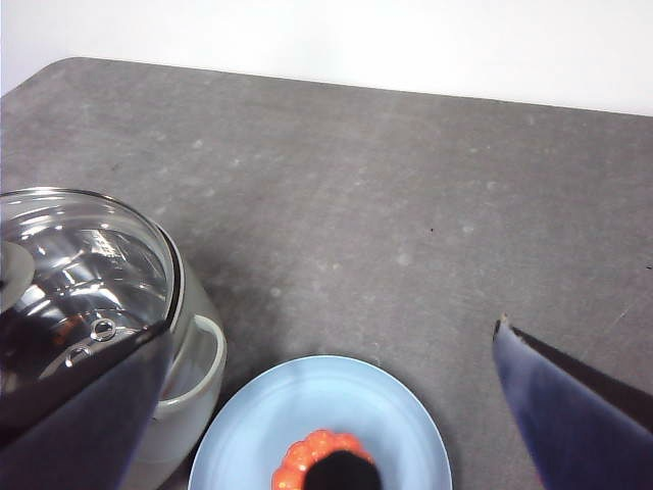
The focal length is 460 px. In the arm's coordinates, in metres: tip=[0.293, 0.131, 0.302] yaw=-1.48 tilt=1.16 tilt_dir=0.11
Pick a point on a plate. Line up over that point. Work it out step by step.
Plate: pixel (315, 404)
Going straight down, the gripper lands: below the image
Offset right in the image ≈ -0.027 m
Offset up in the image ≈ 0.110 m
Image right, in the arm's axes = (cos(yaw), sin(yaw)) = (cos(-1.48), sin(-1.48)) = (0.091, -0.996)
Image up, in the arm's axes = (-sin(yaw), cos(yaw)) = (0.996, 0.091)
Move = offset right × image right + offset up × image up = -0.027 × (0.091, -0.996) + 0.110 × (0.996, 0.091) = (0.107, 0.037) m
Target = tip + move = (0.293, 0.131) + (0.107, 0.037) = (0.400, 0.168) m
Length of the move = √(0.107² + 0.037²) = 0.113 m
Lined up already (within 0.02 m)? 0.113 ≥ 0.02, so no
